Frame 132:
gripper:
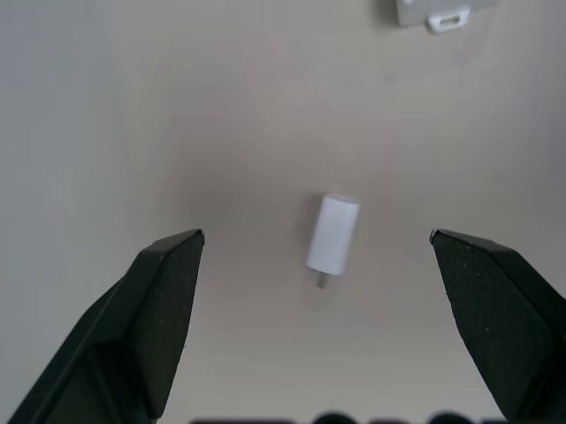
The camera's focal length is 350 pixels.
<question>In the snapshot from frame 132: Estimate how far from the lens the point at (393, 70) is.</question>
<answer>218 mm</answer>
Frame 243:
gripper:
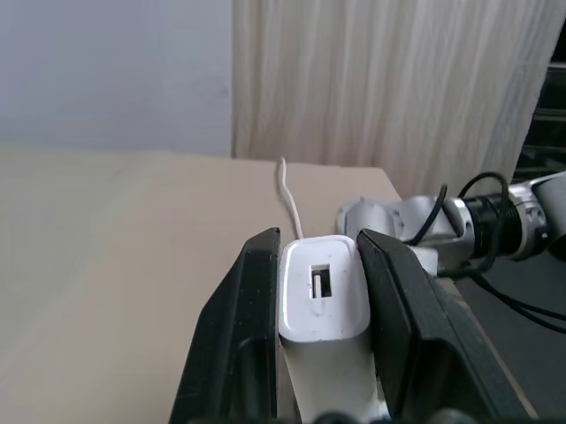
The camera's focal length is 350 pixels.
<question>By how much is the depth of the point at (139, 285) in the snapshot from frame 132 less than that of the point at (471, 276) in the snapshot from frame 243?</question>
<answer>209 mm</answer>
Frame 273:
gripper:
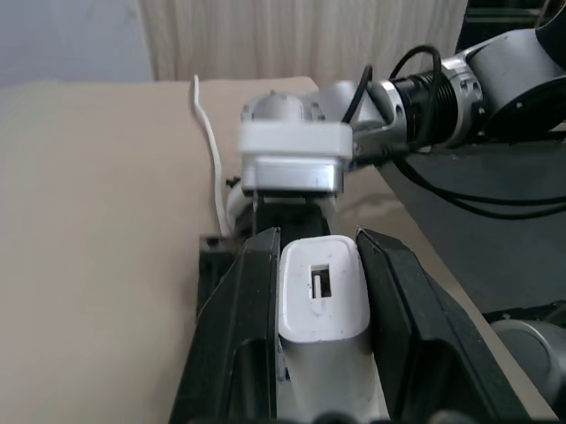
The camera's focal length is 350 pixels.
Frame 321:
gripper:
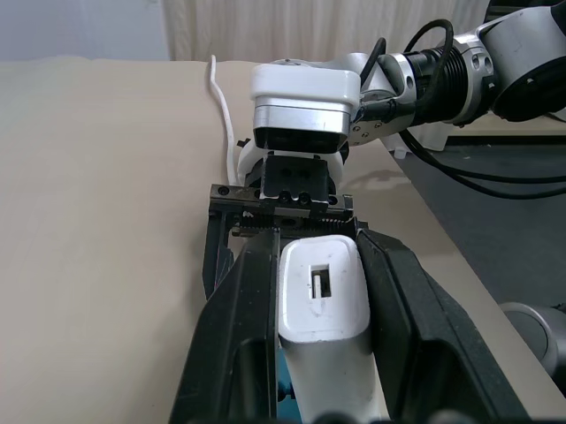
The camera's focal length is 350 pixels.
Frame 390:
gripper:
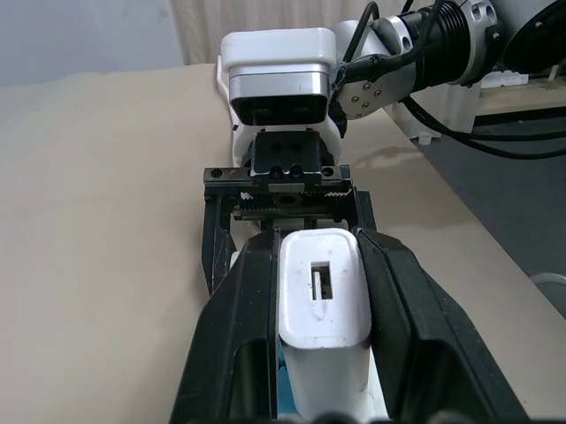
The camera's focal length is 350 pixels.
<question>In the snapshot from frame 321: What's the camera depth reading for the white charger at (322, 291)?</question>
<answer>85 mm</answer>
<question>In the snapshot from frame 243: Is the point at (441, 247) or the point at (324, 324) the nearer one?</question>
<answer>The point at (324, 324)</answer>
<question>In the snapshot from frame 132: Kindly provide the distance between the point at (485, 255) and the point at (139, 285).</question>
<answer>73 mm</answer>
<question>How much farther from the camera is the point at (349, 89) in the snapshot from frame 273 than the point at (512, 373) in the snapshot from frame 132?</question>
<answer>182 mm</answer>
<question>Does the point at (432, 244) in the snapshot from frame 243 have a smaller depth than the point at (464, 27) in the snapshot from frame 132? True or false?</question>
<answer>False</answer>
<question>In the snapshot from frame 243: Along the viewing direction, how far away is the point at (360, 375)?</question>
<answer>83 mm</answer>
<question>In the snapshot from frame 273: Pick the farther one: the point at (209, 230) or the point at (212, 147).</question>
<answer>The point at (212, 147)</answer>
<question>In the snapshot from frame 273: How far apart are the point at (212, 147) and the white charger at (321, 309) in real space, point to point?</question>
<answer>343 mm</answer>
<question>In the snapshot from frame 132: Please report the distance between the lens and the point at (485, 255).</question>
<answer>77 mm</answer>
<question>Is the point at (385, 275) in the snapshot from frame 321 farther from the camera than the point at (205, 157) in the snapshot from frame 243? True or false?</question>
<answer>False</answer>
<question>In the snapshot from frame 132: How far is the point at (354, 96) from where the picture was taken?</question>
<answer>225 mm</answer>
